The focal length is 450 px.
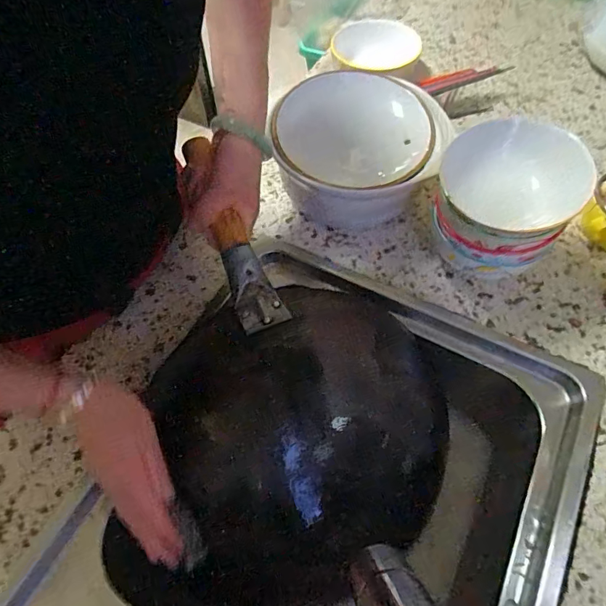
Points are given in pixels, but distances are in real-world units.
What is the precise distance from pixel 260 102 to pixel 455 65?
461 millimetres

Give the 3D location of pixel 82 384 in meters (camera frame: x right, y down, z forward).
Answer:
(-0.173, 0.064, 0.344)

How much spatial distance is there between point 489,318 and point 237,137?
324mm

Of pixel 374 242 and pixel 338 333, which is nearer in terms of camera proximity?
pixel 338 333

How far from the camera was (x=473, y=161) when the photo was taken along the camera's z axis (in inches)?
17.89

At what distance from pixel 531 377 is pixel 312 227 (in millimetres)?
294

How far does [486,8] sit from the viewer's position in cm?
82.0

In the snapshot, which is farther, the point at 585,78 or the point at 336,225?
the point at 585,78

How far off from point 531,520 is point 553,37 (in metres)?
0.754

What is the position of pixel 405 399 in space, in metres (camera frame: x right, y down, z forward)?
(0.098, 0.093, 0.440)

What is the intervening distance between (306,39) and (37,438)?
850 mm

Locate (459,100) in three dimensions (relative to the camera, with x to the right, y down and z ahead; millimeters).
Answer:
(234, -304, 683)

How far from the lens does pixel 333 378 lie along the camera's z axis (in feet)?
1.336

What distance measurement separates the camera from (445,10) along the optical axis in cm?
81.2

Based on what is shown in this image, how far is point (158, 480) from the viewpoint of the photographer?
362 millimetres

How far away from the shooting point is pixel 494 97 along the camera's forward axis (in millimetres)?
690

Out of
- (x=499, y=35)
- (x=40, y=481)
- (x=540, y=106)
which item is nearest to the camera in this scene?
(x=40, y=481)

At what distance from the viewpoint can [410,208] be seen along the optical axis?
0.576m

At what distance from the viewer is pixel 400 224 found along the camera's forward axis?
564 millimetres

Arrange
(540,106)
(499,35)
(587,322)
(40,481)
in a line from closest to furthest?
(40,481) → (587,322) → (540,106) → (499,35)

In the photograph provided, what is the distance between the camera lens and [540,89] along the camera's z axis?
2.285ft

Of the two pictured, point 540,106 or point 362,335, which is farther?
point 540,106

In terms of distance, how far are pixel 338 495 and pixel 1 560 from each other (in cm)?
30.0
